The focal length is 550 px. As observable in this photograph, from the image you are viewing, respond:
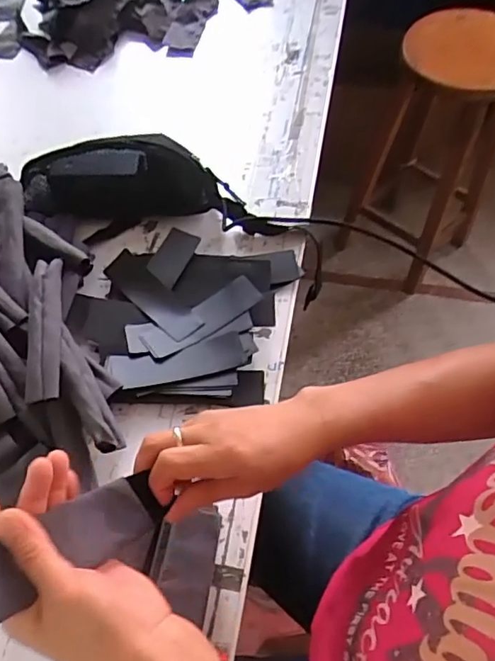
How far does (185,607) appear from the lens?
45.8 cm

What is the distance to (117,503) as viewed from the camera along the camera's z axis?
35.5 centimetres

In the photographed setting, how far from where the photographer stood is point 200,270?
0.722m

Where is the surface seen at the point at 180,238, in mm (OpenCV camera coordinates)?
(-92, -121, 744)

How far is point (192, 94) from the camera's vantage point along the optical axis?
0.998 meters

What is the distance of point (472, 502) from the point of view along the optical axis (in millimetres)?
333

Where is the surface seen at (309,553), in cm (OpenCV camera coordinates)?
(7.1, 25.7, 60.9)

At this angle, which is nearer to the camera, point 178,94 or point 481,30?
point 178,94

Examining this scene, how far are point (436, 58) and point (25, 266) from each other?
3.462 ft

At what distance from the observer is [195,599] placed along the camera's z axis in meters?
0.465

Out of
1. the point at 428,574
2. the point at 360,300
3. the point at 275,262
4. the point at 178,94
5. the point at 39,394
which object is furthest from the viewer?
the point at 360,300

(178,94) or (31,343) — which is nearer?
(31,343)

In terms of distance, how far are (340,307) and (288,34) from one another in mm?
759

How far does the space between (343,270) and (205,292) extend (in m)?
1.188

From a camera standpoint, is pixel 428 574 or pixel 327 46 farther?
pixel 327 46

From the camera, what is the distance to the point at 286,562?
615 millimetres

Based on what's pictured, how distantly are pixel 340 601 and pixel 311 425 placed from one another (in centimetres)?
16.0

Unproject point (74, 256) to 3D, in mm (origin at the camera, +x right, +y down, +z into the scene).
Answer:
(-215, -89, 673)

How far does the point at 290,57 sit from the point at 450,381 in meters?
0.775

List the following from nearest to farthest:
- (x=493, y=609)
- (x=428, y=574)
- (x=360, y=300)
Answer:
(x=493, y=609)
(x=428, y=574)
(x=360, y=300)

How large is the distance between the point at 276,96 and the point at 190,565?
779 millimetres

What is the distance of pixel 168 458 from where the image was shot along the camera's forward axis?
0.362 meters

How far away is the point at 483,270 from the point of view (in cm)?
180.8
